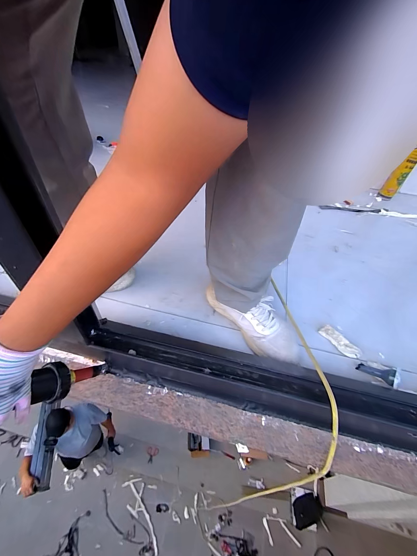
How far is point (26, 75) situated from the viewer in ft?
1.06

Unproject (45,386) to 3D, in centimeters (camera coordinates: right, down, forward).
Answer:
(-26.9, 17.8, 39.9)

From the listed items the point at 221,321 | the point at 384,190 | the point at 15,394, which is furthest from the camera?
the point at 384,190

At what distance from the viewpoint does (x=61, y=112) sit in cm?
37.9

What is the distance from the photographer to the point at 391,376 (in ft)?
1.66

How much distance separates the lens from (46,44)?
334 mm

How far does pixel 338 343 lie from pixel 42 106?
2.394 ft

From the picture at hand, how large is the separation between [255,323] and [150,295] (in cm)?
29.6

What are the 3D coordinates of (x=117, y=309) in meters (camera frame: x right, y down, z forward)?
(-0.226, 0.079, 0.600)

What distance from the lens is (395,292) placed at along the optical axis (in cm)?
129.2

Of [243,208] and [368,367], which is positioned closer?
[243,208]

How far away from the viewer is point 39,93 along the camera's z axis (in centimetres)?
34.3

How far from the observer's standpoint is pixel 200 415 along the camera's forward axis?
48.3 centimetres

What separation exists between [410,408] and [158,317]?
0.56 m

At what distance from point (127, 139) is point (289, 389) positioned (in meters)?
0.49

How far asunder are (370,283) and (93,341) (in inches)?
60.13

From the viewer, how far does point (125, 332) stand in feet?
1.74

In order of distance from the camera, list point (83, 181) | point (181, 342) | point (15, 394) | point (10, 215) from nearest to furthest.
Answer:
point (10, 215) → point (15, 394) → point (83, 181) → point (181, 342)

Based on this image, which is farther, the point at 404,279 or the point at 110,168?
the point at 404,279

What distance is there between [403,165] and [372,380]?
1.09 metres

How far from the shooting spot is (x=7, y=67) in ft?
0.98

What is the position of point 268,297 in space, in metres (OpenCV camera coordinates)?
(0.129, 0.043, 0.521)

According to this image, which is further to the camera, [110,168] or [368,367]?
[368,367]
